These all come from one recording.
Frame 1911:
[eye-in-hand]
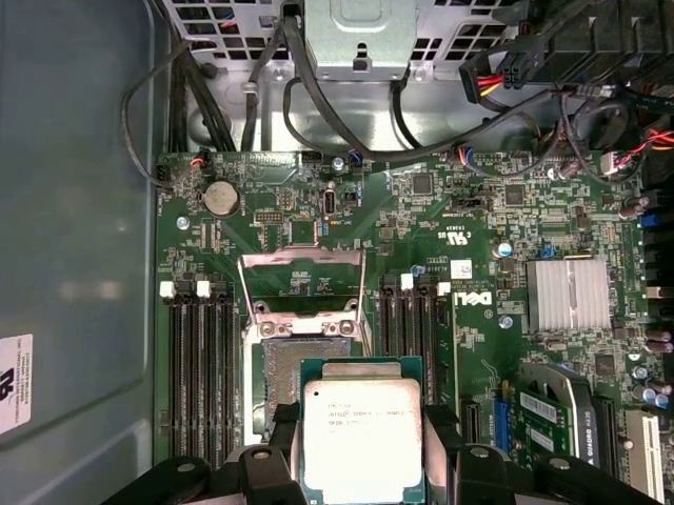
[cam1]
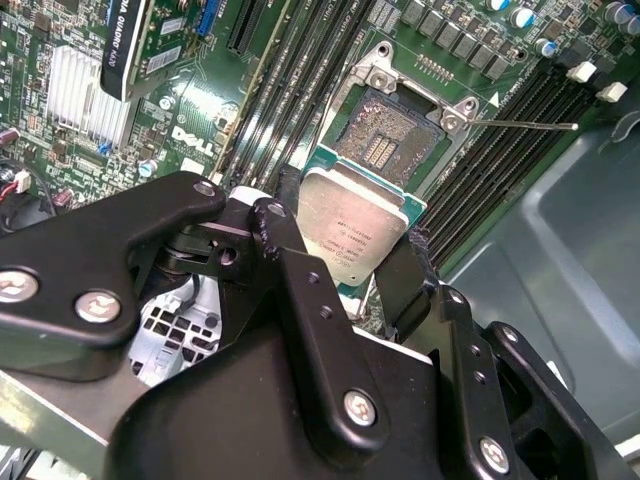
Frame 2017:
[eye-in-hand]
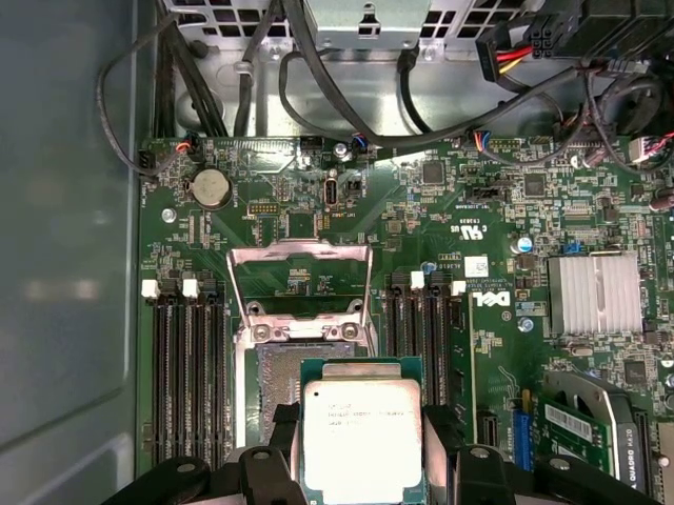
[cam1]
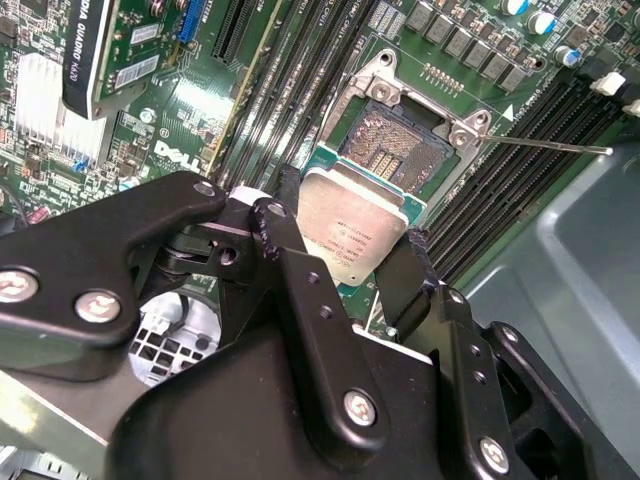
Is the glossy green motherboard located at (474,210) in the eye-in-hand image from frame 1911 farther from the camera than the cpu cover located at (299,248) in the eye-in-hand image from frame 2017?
Yes.
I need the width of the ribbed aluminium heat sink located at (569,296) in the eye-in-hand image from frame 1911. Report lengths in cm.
About 4.7 centimeters.
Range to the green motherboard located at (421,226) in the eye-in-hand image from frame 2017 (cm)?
About 23.2 centimeters.
